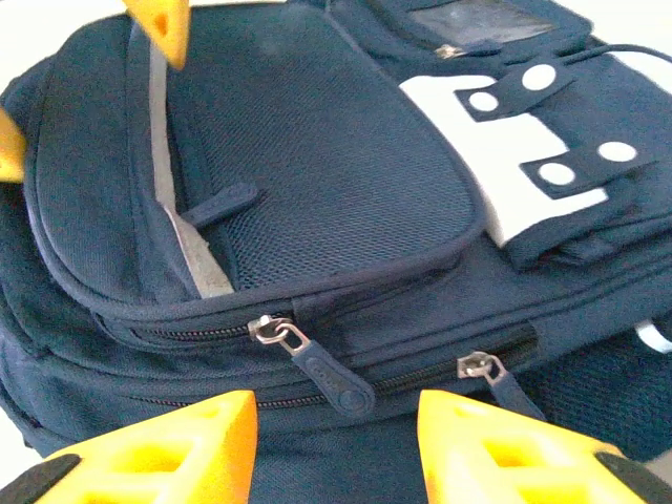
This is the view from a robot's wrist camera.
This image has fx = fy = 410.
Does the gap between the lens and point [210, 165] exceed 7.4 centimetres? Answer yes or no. Yes.
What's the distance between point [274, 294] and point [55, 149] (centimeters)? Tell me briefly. Straight line: 10.6 centimetres.
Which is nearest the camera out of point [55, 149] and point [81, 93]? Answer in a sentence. It's point [55, 149].
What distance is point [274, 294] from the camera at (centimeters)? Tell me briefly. 12.1 centimetres or so.
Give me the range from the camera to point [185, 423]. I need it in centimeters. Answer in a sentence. It's about 7.4 centimetres away.
